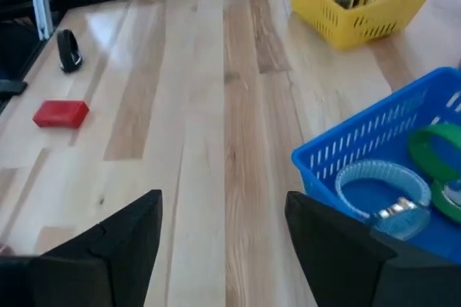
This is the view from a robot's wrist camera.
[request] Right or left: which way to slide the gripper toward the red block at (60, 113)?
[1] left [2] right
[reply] [1] left
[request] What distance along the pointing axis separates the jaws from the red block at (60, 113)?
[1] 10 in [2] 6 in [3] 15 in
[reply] [1] 10 in
